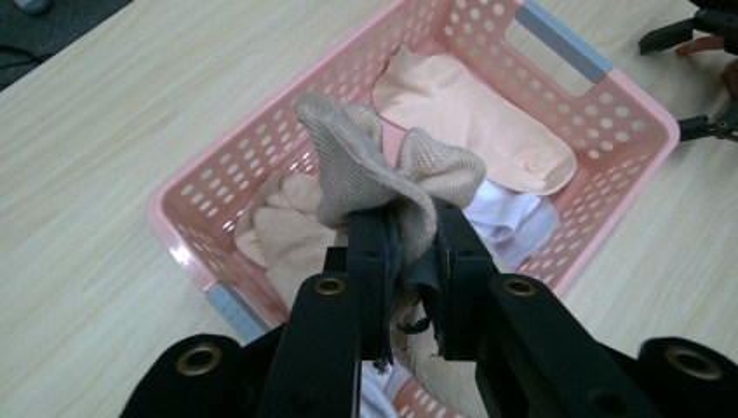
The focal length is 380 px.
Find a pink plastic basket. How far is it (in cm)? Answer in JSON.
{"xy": [618, 129], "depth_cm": 28.7}
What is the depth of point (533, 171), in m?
0.322
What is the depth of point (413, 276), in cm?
8.7
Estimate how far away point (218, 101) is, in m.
0.326
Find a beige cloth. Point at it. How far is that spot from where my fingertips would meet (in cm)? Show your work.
Where the fingertips would meet: pixel (403, 230), depth: about 11.2 cm
Beige cloth: pixel (429, 98), depth: about 33.5 cm
Forward = object depth - fingertip depth = 33.5 - 11.2 = 22.3 cm
Right of the fingertips: about 4.4 cm
Down from the fingertips: about -10.4 cm
Straight-line distance = sqrt(forward^2 + right^2 + down^2) = sqrt(22.3^2 + 4.4^2 + (-10.4)^2) = 25.0 cm
